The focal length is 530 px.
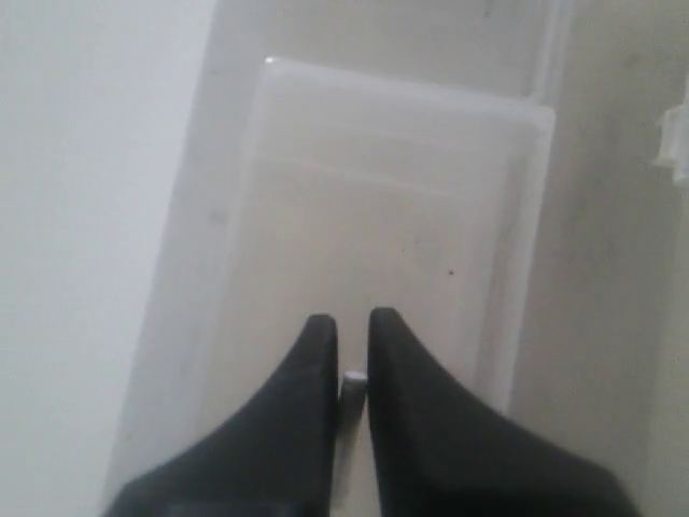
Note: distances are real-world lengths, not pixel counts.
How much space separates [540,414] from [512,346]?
2.0cm

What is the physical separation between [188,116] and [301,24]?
0.046 metres

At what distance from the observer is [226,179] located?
0.161m

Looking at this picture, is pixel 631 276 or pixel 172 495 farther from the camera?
pixel 631 276

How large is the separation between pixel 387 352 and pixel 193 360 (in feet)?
0.264

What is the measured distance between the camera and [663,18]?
175mm

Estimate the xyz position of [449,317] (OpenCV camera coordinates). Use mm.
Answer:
(32, 25, 159)

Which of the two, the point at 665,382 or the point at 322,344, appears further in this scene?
the point at 665,382

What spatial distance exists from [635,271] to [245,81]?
13.3cm

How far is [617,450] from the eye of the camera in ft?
0.506

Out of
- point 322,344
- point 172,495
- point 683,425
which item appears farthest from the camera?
point 683,425

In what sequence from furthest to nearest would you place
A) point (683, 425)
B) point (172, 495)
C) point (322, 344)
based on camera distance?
point (683, 425) → point (322, 344) → point (172, 495)

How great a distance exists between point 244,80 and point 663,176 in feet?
0.436

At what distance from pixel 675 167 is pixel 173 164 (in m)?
0.154

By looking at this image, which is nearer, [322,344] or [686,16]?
[322,344]

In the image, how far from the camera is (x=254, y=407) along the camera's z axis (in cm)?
7.8

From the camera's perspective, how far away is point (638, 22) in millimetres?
174

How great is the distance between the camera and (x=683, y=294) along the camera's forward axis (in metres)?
0.159

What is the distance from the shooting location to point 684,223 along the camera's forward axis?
16.1cm

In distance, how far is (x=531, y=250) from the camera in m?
0.163

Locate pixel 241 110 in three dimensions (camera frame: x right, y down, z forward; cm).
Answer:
(-3.1, -3.8, 16.4)

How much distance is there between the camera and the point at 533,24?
0.174 m

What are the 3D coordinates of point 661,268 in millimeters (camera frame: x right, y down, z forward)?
(96, 10, 161)
